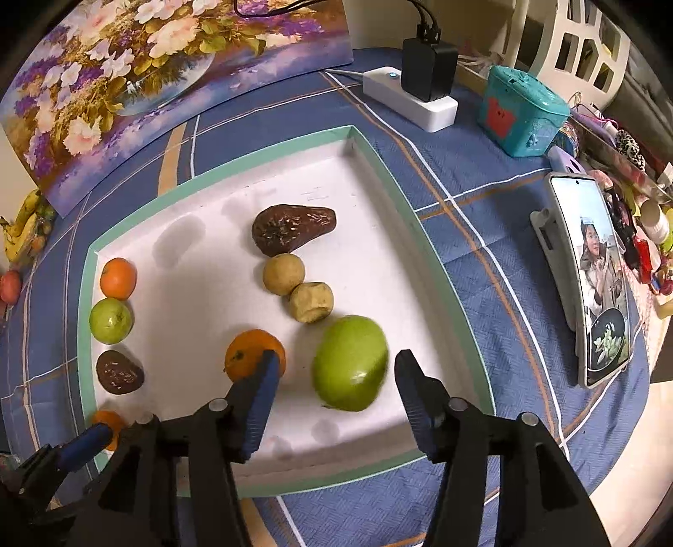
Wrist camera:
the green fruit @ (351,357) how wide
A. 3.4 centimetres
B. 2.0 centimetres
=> A. 3.4 centimetres
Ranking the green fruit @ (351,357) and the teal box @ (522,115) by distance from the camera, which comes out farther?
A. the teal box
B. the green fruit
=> A. the teal box
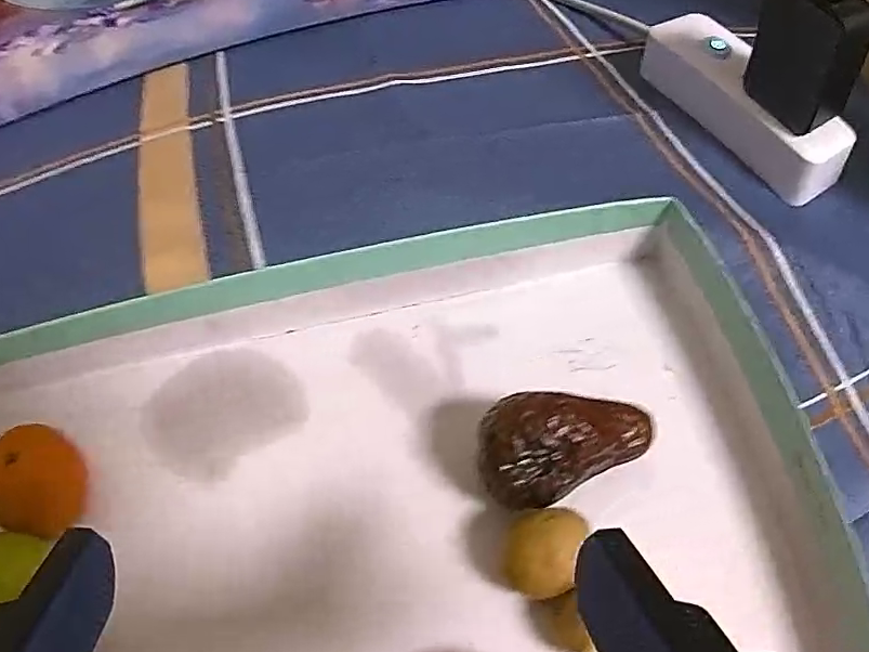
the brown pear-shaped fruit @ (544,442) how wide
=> 2.8 centimetres
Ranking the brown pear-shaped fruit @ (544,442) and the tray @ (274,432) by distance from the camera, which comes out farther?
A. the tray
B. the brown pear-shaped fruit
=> A. the tray
